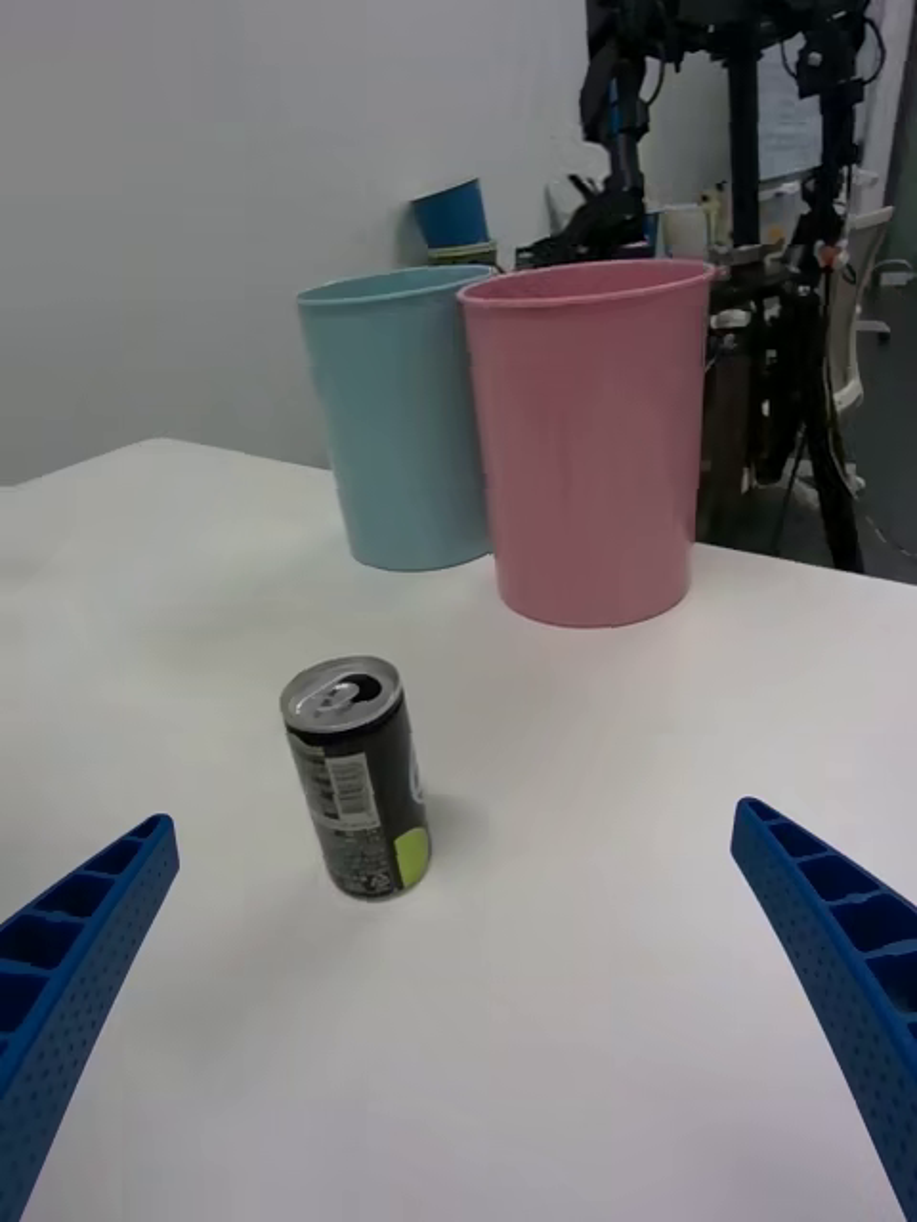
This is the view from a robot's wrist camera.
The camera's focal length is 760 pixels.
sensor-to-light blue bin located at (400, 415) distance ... 22.4 inches
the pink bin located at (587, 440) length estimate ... 10.5 inches
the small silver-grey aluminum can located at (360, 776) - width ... 2.0 inches
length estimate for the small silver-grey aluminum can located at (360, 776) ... 4.5 inches
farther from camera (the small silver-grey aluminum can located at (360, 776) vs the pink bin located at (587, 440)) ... the pink bin
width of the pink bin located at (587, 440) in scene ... 5.7 inches
